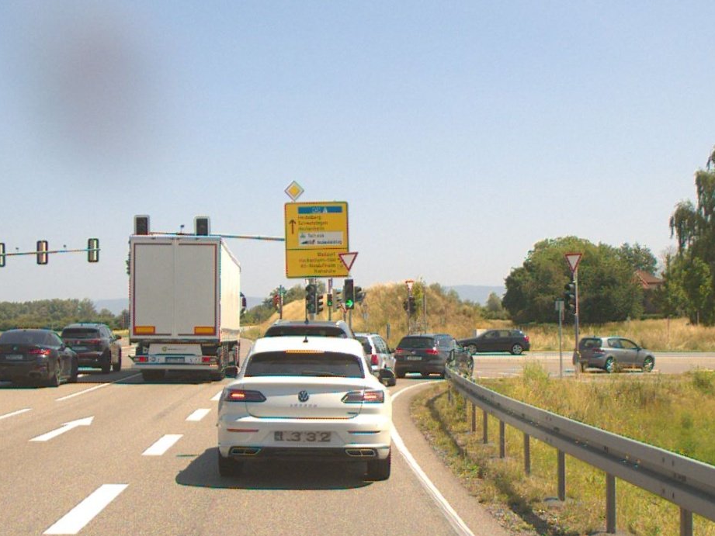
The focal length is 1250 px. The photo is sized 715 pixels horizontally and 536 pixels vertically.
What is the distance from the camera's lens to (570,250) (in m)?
47.3

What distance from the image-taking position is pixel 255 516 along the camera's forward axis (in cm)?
1017

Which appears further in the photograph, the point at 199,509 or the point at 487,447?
the point at 487,447

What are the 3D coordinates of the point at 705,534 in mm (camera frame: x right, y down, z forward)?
(2638, 1933, 9503)

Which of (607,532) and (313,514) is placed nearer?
(607,532)

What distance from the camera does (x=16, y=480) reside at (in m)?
12.6

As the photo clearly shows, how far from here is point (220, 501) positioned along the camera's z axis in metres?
11.1

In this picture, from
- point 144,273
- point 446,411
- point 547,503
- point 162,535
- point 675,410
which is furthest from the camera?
point 675,410

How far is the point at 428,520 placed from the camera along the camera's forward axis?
33.3 ft

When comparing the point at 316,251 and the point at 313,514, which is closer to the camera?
the point at 313,514

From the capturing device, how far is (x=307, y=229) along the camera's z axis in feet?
171

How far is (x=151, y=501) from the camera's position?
11.1m

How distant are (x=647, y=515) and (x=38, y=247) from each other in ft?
221

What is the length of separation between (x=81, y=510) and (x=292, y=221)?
41865 millimetres

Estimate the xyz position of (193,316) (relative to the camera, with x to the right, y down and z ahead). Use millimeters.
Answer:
(-4589, 1274, 34926)

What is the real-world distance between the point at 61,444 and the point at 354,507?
22.5 ft

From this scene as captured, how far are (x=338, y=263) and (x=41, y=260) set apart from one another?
1102 inches

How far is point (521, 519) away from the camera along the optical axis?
10.5 metres

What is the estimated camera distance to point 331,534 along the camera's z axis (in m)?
9.33

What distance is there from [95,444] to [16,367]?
610 inches

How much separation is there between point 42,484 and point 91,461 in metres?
2.39

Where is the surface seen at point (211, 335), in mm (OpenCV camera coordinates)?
(-4077, 1792, 34897)

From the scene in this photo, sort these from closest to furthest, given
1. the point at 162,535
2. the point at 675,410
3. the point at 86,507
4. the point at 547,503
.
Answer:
the point at 162,535 < the point at 86,507 < the point at 547,503 < the point at 675,410
